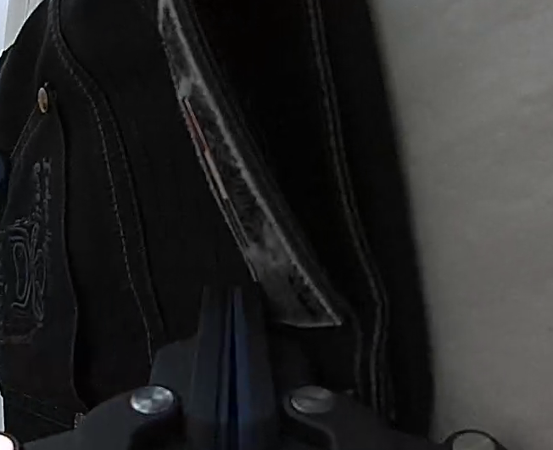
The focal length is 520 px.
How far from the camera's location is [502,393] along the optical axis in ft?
0.273

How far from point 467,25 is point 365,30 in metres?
0.027

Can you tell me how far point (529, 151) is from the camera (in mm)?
80

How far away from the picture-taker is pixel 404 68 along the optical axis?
0.336 ft

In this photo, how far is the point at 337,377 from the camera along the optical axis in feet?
0.348

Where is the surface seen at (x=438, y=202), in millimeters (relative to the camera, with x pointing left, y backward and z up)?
(-31, -96, 4)

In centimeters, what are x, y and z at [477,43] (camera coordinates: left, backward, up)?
(-3.8, -8.8, 3.2)

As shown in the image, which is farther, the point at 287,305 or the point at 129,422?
the point at 287,305

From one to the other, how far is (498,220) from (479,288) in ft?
0.041

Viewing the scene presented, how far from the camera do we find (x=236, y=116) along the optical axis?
0.109m

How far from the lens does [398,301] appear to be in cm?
10.2

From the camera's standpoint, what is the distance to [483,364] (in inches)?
3.42

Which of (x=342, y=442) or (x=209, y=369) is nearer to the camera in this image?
(x=342, y=442)

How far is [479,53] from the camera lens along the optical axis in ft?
0.287

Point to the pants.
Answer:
(233, 83)

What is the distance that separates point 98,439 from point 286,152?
0.233 feet
